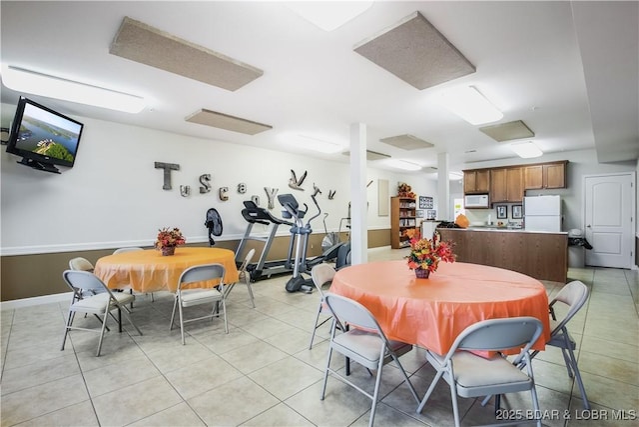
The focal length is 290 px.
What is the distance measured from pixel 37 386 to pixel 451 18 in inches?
170

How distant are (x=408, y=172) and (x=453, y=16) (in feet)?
30.2

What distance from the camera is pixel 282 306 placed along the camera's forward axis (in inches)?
168

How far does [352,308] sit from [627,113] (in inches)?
167

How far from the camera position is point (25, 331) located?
3.33 m

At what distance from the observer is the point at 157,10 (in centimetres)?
216

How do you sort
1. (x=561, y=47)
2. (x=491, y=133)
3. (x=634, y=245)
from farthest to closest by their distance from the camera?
(x=634, y=245) > (x=491, y=133) > (x=561, y=47)

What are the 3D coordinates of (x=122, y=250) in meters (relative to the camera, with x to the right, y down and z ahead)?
(-2.90, 0.54, 4.29)

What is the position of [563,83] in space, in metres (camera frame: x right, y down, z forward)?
(2.80, -1.49, 3.35)

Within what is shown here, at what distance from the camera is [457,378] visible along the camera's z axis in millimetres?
1602

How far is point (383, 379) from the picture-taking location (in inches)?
93.5

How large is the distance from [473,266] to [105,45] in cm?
400

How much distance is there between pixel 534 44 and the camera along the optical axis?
2.56 m

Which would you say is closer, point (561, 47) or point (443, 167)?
point (561, 47)

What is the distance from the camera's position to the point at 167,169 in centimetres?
539

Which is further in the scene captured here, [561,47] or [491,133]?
[491,133]

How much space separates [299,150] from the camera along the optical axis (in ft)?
23.2

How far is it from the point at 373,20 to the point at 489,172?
743 cm

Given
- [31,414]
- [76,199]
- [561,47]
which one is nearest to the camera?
[31,414]

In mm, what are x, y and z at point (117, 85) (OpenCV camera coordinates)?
(-2383, -1507, 3439)

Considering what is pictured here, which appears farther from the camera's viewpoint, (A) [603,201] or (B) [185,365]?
(A) [603,201]

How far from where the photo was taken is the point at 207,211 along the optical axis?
5.92 meters

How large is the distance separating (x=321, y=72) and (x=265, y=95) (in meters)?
0.95
